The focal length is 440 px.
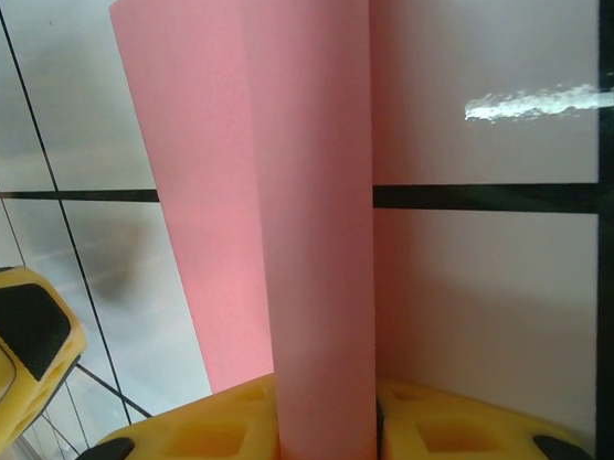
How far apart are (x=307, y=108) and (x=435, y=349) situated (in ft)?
0.158

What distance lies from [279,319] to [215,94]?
0.057m

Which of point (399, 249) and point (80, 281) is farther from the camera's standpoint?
point (80, 281)

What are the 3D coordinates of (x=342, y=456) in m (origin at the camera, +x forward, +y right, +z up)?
(0.063, 0.005, -0.033)

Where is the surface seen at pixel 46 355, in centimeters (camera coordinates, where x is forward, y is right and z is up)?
(12.0, -7.0, -3.4)

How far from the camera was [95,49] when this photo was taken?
128mm

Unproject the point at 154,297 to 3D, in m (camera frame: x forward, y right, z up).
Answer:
(0.152, -0.053, -0.023)

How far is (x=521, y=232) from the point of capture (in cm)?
6.0

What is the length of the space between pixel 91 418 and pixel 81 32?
0.234 m

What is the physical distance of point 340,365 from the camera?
0.060 meters

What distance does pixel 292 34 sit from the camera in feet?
0.168

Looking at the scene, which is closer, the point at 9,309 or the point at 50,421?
the point at 9,309

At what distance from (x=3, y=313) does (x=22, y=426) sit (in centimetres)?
4.6

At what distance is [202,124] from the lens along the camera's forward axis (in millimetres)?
103

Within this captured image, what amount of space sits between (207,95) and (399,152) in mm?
50

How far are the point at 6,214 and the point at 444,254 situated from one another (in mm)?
280

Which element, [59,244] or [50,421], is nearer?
[59,244]

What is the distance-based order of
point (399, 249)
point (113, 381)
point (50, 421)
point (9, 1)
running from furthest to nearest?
point (50, 421), point (113, 381), point (9, 1), point (399, 249)

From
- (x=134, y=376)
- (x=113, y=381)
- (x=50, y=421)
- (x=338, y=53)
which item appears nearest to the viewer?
(x=338, y=53)

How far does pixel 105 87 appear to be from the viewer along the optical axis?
131mm

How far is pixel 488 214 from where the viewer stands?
0.062 m

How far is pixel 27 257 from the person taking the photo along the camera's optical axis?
259 mm

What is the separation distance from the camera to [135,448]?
6.2 cm
